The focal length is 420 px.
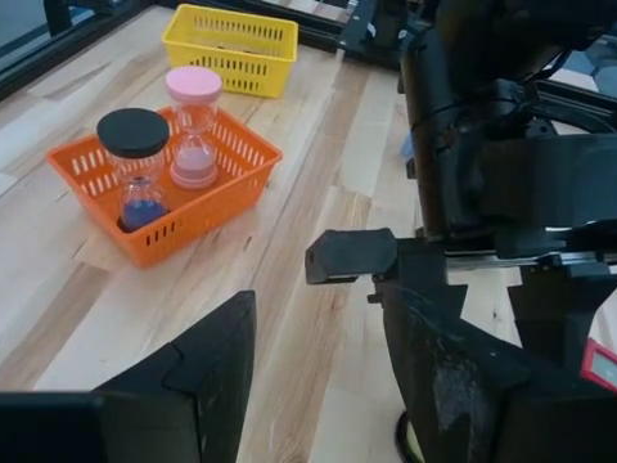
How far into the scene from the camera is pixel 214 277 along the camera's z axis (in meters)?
0.33

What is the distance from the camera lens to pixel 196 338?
2.90 inches

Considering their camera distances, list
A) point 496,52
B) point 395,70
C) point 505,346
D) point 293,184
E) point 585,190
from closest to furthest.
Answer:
1. point 505,346
2. point 585,190
3. point 496,52
4. point 293,184
5. point 395,70

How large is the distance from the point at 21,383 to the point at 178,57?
0.37 meters

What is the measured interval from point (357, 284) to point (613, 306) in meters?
0.23

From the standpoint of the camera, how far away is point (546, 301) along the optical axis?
0.21 metres

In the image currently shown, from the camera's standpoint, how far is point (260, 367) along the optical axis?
0.930 feet

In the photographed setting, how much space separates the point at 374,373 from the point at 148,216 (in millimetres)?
206

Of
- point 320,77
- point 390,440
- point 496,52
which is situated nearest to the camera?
point 496,52

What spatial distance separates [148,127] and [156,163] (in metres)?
0.03

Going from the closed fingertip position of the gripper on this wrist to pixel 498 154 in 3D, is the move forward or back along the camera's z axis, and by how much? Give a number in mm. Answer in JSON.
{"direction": "forward", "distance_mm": 67}

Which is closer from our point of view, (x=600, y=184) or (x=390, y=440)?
(x=600, y=184)

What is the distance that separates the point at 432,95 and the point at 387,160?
263 millimetres

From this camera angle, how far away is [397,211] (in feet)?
1.37

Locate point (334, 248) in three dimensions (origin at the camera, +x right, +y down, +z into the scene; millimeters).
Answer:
(11, 7, 178)

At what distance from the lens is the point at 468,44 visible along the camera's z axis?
0.18m

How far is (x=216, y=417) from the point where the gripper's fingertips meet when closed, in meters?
0.05

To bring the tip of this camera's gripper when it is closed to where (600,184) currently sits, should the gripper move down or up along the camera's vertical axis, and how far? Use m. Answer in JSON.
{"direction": "up", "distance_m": 0.036}

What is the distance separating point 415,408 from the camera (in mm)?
88

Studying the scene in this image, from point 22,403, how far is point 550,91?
2.450 ft

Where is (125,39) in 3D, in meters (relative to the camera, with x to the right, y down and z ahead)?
(-0.250, -0.262, 0.553)

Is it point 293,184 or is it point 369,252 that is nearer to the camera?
point 369,252

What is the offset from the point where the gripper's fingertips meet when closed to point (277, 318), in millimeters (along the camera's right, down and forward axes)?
(-28, 45, 201)

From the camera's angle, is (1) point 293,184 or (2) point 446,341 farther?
(1) point 293,184

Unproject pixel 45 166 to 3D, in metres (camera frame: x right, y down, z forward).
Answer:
(-0.243, -0.060, 0.370)

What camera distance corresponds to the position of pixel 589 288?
0.20 m

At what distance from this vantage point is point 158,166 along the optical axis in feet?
0.96
